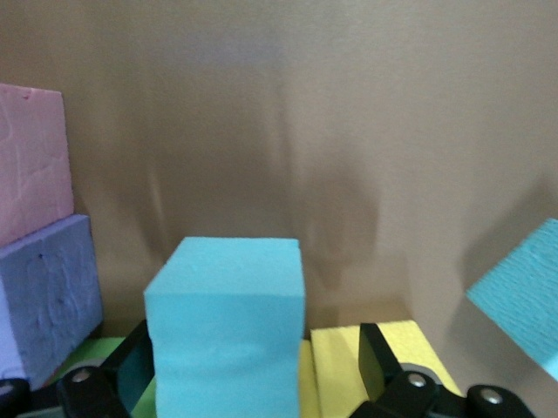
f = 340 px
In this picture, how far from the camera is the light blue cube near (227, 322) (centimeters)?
12.0
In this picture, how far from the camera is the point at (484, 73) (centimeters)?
15.4
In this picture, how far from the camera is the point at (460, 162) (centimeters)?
16.6
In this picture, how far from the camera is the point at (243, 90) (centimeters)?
15.6
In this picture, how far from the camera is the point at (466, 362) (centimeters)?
19.6
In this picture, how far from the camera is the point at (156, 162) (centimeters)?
16.5
